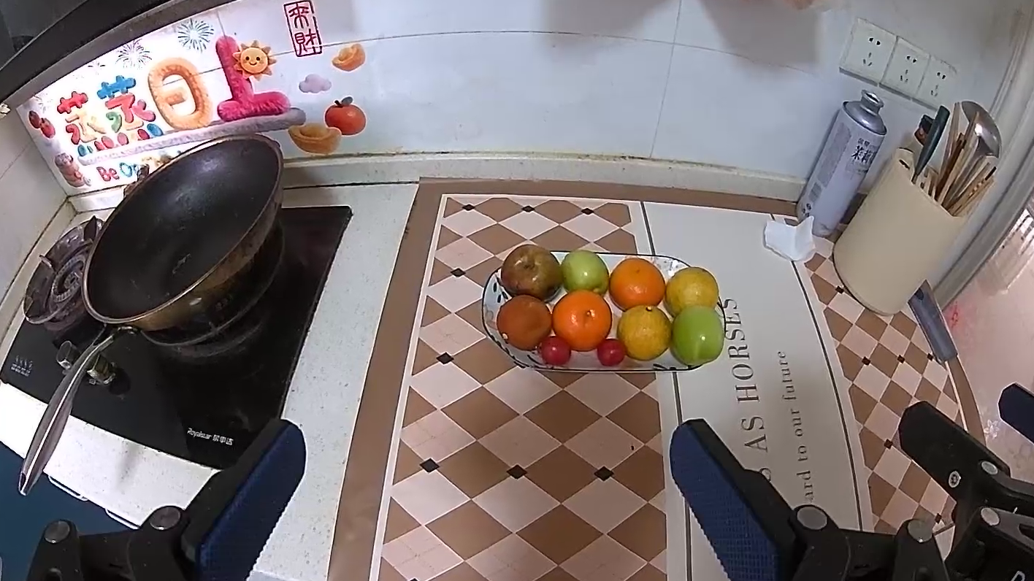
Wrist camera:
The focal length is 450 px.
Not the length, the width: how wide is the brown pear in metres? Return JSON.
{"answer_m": 0.067}
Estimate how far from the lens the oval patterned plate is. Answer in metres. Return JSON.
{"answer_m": 0.511}
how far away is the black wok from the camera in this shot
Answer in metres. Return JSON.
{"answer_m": 0.534}
